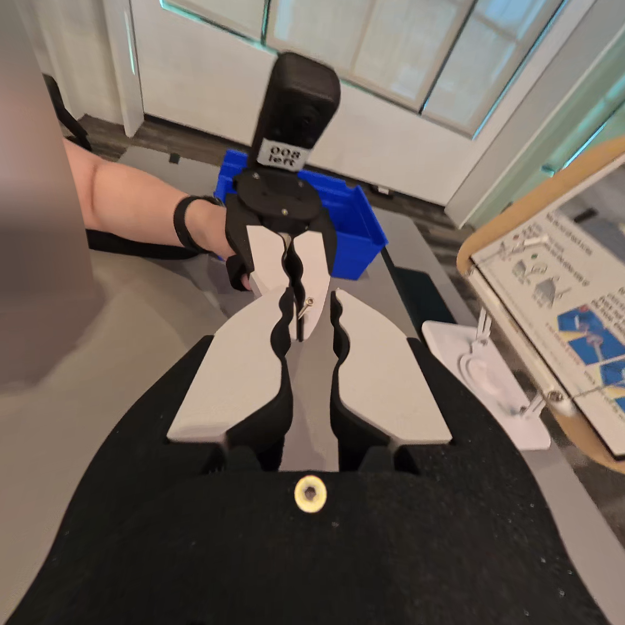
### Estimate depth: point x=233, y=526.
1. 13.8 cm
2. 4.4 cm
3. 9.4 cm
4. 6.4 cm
2.

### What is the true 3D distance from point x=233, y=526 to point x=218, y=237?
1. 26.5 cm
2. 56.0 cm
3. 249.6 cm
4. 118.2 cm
1.

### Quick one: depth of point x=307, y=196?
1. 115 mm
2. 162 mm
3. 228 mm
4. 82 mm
3.

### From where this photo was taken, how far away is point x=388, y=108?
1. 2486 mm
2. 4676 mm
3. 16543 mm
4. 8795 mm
1.

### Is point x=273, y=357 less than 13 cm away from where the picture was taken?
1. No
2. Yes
2.

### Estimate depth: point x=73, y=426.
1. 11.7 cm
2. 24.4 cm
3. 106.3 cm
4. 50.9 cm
2.

